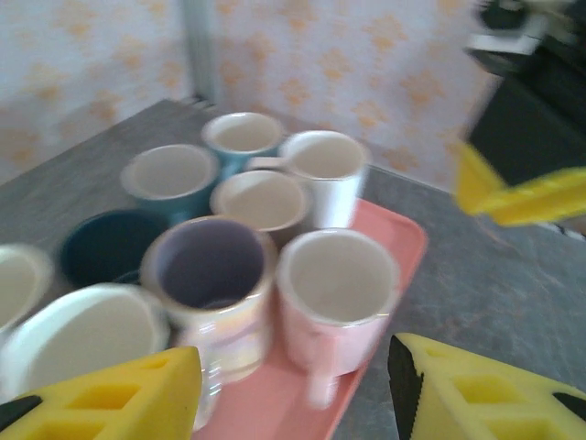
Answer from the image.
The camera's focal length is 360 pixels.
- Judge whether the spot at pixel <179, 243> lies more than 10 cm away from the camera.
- Yes
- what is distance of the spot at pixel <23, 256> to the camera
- 25.7 cm, roughly.
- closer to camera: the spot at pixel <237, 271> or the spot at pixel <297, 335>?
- That's the spot at pixel <297, 335>.
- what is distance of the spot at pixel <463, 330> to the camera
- That's 34.7 cm.
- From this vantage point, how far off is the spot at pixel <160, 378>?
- Roughly 7.0 cm.
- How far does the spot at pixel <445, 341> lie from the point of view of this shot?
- It's about 33.6 cm away.
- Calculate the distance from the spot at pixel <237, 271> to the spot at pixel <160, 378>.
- It's about 23.6 cm.
